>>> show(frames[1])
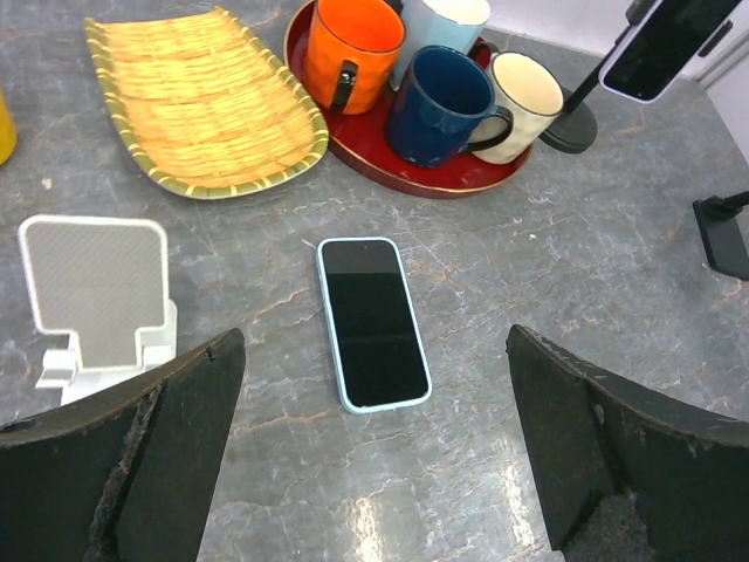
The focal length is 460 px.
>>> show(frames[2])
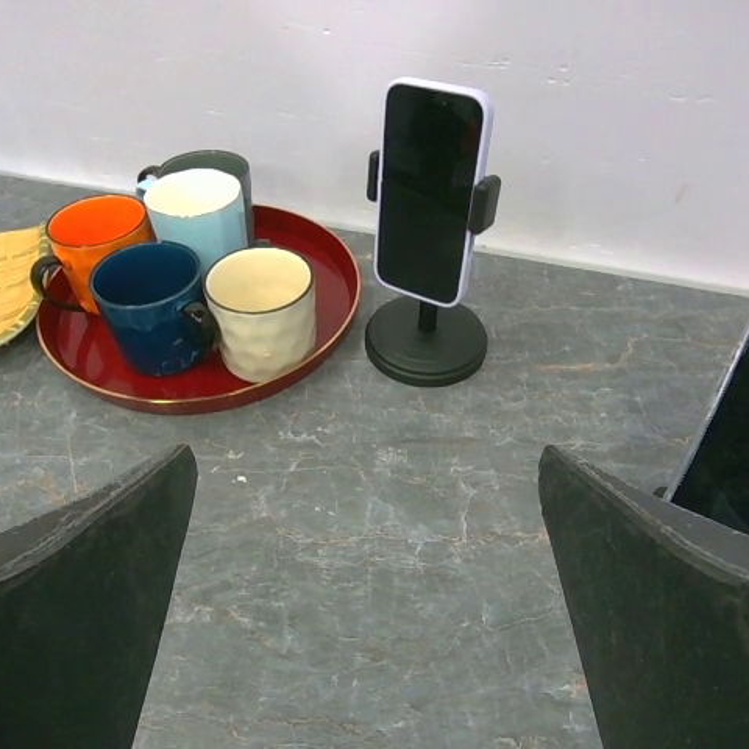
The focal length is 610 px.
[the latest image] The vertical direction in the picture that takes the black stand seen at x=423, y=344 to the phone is up.
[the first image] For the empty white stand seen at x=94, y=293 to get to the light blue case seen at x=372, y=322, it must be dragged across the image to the right.
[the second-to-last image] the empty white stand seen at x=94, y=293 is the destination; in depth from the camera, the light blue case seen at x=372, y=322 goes closer
